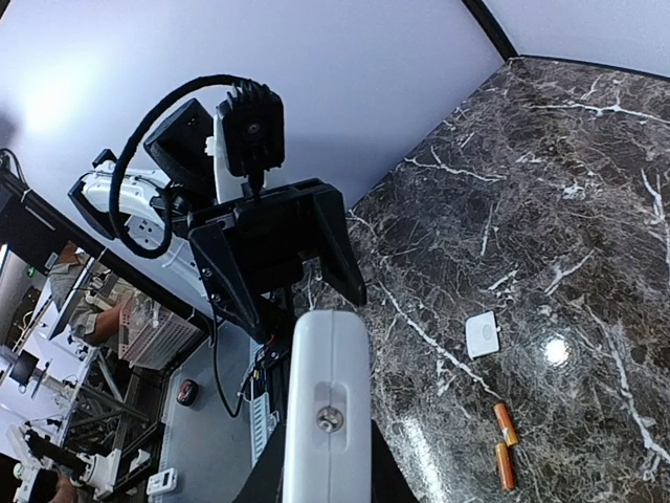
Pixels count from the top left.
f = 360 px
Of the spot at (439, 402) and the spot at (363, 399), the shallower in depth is the spot at (363, 399).
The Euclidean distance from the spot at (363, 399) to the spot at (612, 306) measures 318 mm.
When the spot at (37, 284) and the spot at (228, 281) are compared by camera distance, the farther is the spot at (37, 284).
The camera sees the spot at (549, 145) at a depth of 426 mm.
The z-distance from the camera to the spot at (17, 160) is 608 mm.
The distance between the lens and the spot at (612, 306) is 255 mm.
